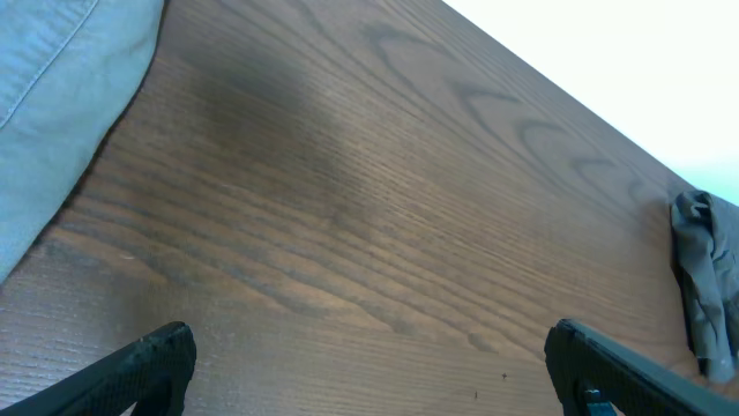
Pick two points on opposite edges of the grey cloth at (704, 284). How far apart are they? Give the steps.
Actual size ≈ 26.4 cm
Opposite edges: (704, 192), (704, 373)
Size in pixels = 373 − 192 = 181 px
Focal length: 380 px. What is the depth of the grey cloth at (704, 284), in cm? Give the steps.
Depth = focal length × actual size ÷ size in pixels = 380 × 26.4 ÷ 181 = 55.4 cm
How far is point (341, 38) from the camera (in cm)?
32.8
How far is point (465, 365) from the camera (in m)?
0.324
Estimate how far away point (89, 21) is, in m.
0.206
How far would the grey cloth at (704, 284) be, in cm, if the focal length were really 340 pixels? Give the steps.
Depth = focal length × actual size ÷ size in pixels = 340 × 26.4 ÷ 181 = 49.6 cm
